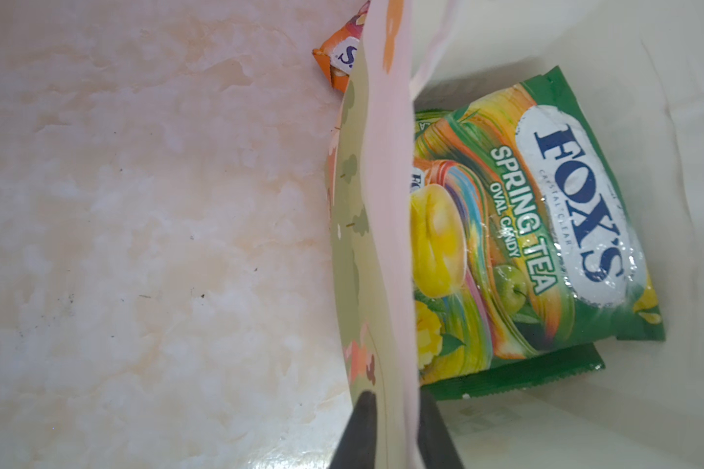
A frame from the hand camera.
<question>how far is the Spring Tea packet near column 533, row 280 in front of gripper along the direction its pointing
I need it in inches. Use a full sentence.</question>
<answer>The axial distance from the jaws to the Spring Tea packet near column 533, row 280 is 2.4 inches.</answer>
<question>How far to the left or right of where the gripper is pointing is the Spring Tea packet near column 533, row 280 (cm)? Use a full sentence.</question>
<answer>With respect to the gripper tips, the lateral displacement of the Spring Tea packet near column 533, row 280 is 6.4 centimeters right.</answer>
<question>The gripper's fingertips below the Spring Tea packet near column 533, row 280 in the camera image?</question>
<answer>Yes.</answer>
